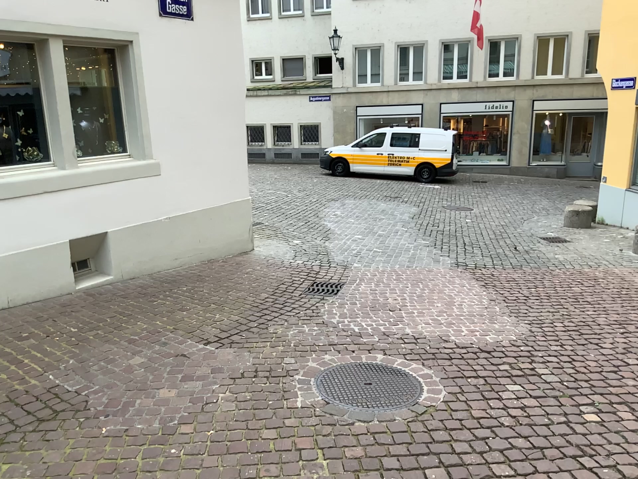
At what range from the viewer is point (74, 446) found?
274 cm

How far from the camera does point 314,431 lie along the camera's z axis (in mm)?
2906

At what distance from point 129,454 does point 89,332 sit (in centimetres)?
194

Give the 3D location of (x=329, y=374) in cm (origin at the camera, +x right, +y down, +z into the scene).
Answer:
(11, 93, 365)

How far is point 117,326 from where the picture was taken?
177 inches

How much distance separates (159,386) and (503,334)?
9.15 ft

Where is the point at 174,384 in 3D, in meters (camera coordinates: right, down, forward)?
(-0.91, 0.94, 3.46)

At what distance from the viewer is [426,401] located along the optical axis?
326cm

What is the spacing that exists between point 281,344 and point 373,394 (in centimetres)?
103

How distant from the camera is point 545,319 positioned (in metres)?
4.81

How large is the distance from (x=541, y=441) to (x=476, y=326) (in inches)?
72.3

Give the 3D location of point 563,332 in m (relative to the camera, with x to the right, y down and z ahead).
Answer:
(2.12, 0.78, 4.50)

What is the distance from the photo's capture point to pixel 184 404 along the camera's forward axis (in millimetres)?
3203

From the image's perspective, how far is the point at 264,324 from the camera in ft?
15.1

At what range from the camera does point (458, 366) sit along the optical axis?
3793 mm

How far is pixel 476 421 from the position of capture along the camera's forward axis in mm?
3023
